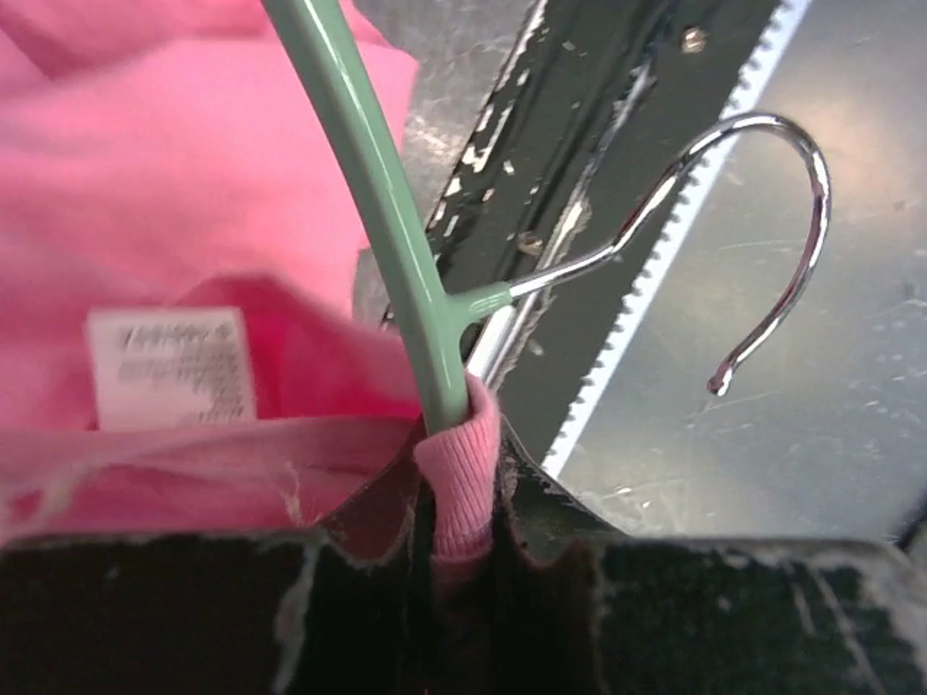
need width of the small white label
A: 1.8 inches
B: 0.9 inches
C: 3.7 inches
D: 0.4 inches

A

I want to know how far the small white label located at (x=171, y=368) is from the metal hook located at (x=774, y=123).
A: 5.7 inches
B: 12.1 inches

B

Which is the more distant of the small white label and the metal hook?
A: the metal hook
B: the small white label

A

